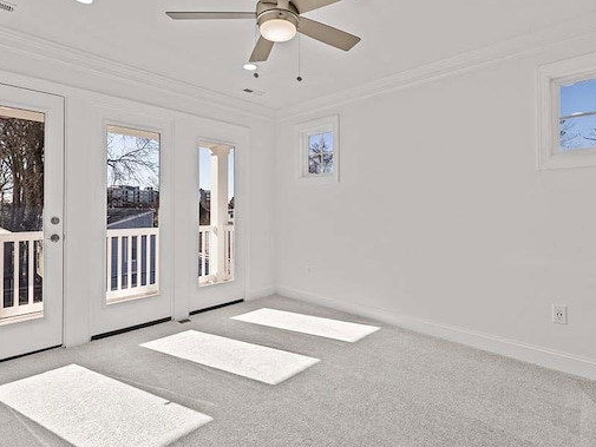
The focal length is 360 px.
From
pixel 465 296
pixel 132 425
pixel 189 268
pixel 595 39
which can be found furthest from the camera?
pixel 189 268

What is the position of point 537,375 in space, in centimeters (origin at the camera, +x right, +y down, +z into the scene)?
(177, 113, 267)

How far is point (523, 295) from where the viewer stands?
2.97 meters

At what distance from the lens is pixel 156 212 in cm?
388

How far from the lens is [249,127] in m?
4.79

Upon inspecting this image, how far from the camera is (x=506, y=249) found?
306 cm

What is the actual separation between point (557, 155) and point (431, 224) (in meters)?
1.15

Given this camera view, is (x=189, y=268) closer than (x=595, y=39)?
No

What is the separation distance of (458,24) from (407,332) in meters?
2.73

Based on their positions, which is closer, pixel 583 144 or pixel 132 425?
pixel 132 425

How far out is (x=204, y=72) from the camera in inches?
147

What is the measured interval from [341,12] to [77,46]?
7.32ft

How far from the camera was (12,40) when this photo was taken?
2.87m

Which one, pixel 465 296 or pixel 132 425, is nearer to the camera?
pixel 132 425

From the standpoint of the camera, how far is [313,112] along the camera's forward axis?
4.64 m

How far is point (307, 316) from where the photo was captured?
161 inches

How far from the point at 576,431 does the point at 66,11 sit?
4.18m

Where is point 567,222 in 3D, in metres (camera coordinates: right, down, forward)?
(2.04, -0.01, 2.76)

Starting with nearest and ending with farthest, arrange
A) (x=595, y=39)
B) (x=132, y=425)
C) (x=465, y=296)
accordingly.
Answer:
(x=132, y=425), (x=595, y=39), (x=465, y=296)

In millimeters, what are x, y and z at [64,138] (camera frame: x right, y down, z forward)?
(-2025, -734, 3171)

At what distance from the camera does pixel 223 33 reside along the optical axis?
9.64ft

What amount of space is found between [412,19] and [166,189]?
9.13ft

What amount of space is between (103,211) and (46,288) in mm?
805
